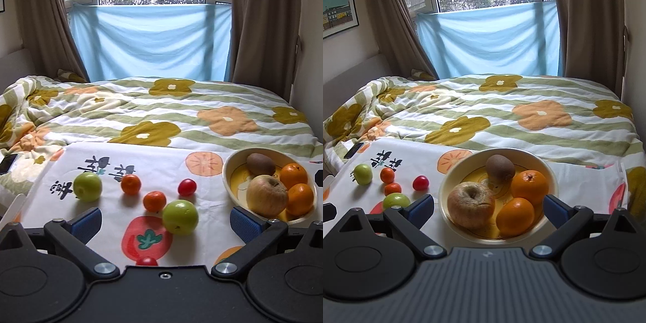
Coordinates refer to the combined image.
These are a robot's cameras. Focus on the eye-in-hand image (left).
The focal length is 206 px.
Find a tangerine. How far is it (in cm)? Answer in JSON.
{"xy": [154, 201], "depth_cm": 32.4}
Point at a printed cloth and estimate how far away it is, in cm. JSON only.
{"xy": [205, 219], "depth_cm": 32.5}
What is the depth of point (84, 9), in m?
1.23
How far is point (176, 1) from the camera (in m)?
1.22
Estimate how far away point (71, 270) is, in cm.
5.7
